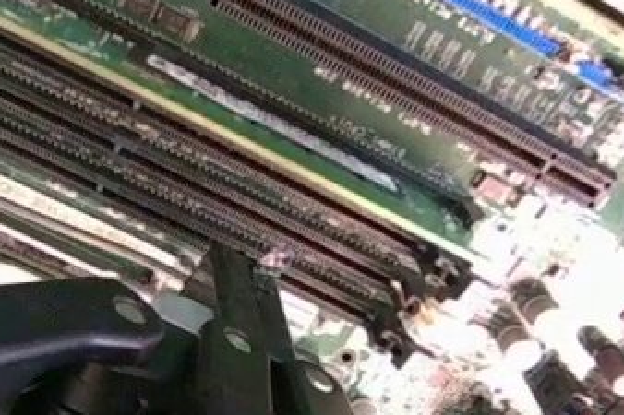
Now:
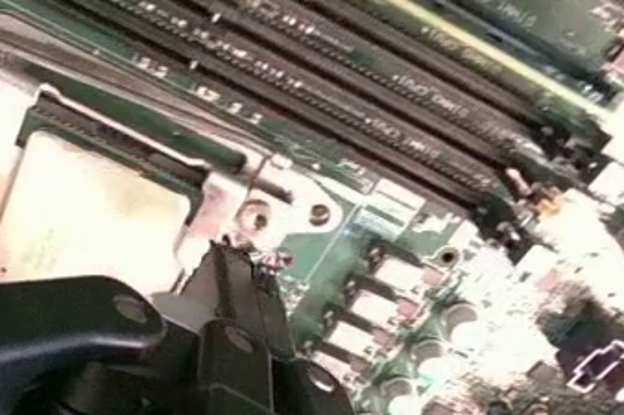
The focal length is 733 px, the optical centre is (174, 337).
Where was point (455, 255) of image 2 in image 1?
[352, 355]
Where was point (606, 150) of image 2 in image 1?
[473, 267]
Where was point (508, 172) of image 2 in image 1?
[392, 283]
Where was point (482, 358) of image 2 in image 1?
out of view
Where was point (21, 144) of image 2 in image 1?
out of view
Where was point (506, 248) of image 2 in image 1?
[392, 353]
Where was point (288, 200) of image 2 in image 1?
hidden
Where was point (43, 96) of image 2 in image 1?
out of view
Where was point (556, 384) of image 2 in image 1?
out of view
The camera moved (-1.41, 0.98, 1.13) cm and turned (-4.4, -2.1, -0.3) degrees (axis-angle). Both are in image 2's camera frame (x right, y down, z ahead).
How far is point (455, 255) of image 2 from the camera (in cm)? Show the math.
Match in image 1: (352, 355)
Lens distortion: small
Without the rotation = (352, 355) rotated by (4.4, 2.1, 0.3) degrees = (381, 300)
Shift in x = 381 - 455 = -74 px
Pixels from centre = 381 - 174 = 207 px
Depth = (focal length * move right - pixels from centre * move ahead) / shift = (733 * (-1.41) - 207 * 1.13) / (-74) = (-1033.53 - 233.91) / (-74) = -1267.44 / (-74) = 17.1 cm
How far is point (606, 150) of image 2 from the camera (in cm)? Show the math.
Match in image 1: (473, 267)
Lens distortion: small
Without the rotation = (473, 267) rotated by (4.4, 2.1, 0.3) degrees = (509, 210)
Shift in x = 509 - 606 = -97 px
Pixels from centre = 509 - 174 = 335 px
Depth = (focal length * move right - pixels from centre * move ahead) / shift = (733 * (-1.41) - 335 * 1.13) / (-97) = (-1033.53 - 378.55) / (-97) = -1412.08 / (-97) = 14.6 cm
